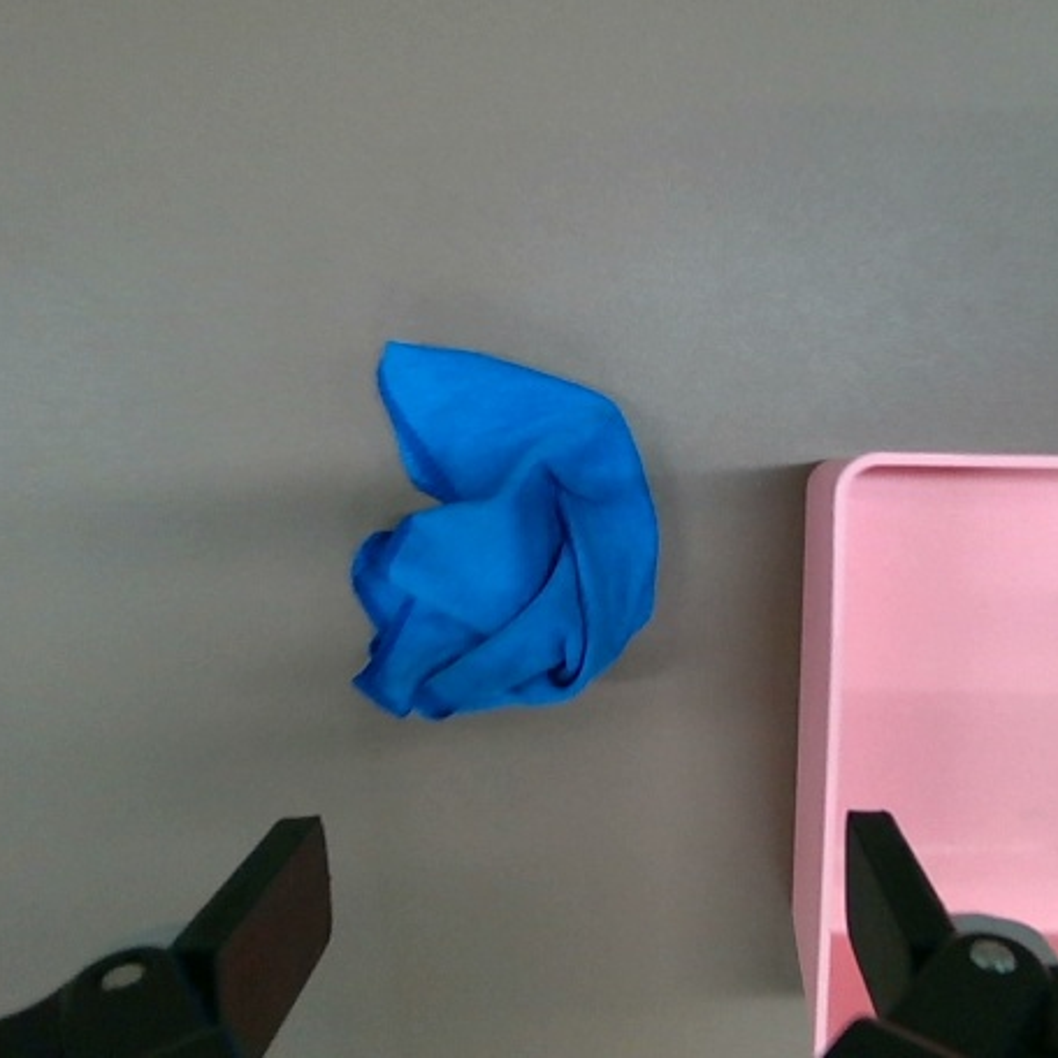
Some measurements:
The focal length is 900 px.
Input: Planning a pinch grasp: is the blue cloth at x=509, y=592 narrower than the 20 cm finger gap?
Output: yep
